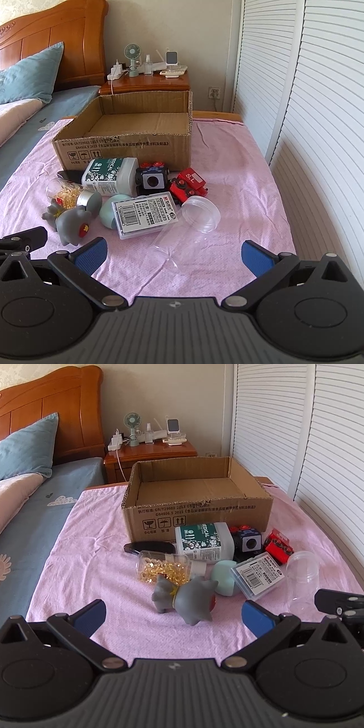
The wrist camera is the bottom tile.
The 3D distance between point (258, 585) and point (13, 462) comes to 117 cm.
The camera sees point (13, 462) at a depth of 73 cm.
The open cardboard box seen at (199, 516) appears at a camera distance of 33 cm.
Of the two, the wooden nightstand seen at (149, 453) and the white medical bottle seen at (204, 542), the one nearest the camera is the white medical bottle.
